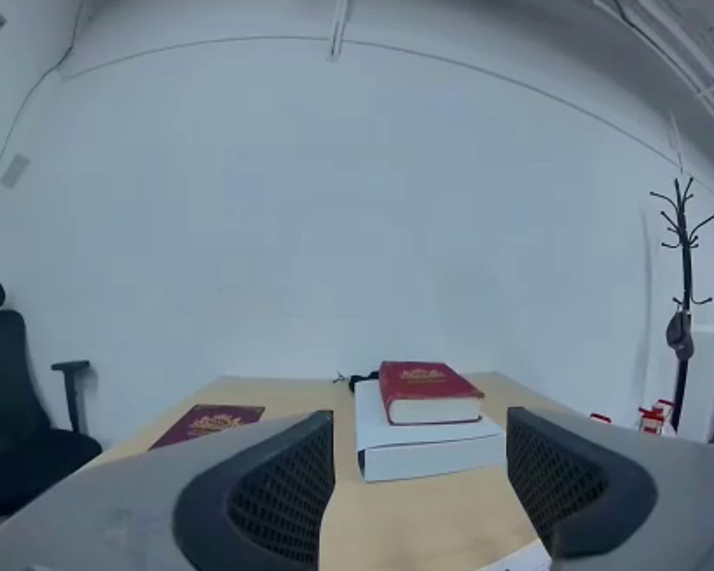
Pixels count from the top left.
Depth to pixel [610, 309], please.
90.7 cm
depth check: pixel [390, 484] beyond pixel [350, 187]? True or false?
false
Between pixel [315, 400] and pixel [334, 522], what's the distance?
42.0 cm
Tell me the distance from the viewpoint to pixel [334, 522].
26.7 cm
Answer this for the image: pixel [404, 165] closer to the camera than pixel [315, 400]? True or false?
false
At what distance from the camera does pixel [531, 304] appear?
89.2 cm
